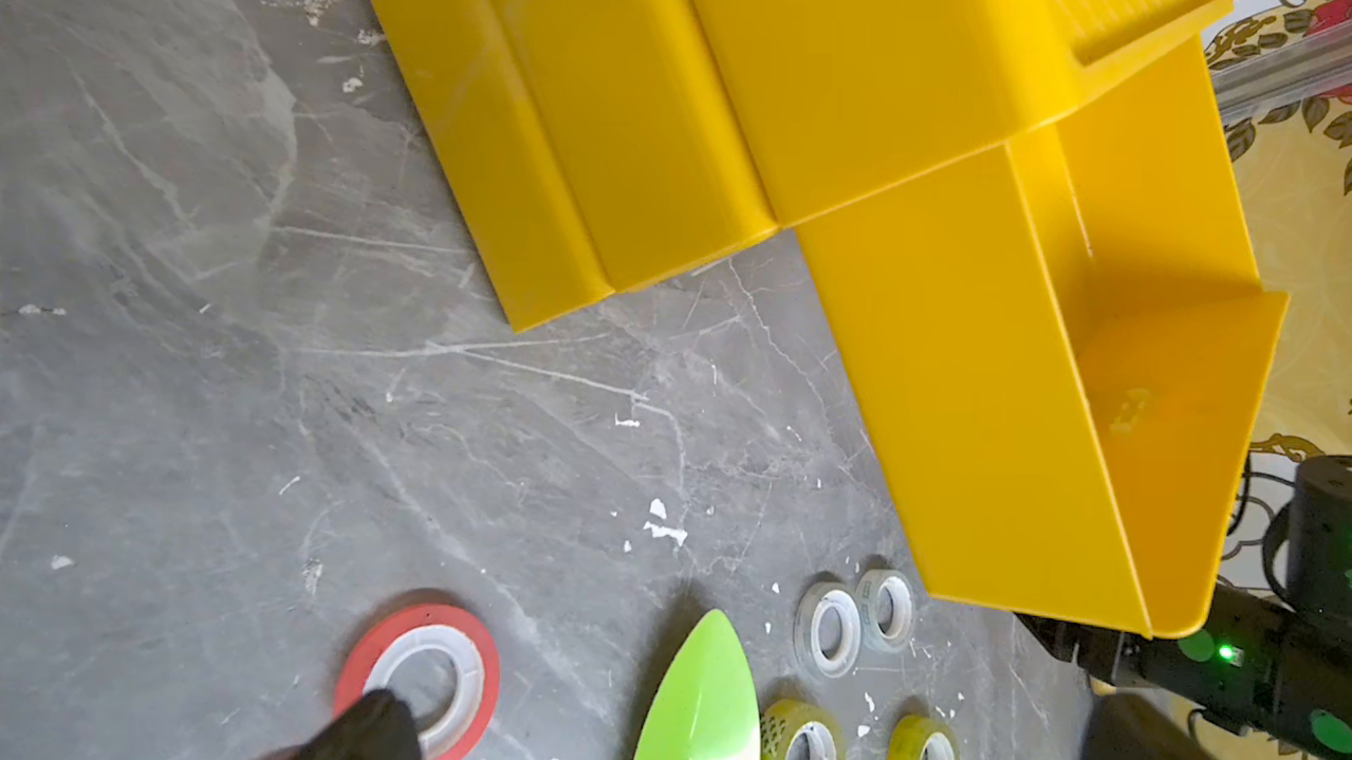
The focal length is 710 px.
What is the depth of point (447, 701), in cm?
24.7
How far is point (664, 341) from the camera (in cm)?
34.0
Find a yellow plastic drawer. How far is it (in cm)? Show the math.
Location: (1056, 316)
Opposite edges: (1000, 145), (1174, 635)
Span in pixels = √((1174 − 1000)² + (635 − 145)²) = 520 px
Actual span ≈ 10.5 cm
Depth = focal length × actual span ÷ span in pixels = 710 × 10.5 ÷ 520 = 14.3 cm
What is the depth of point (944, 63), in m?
0.132
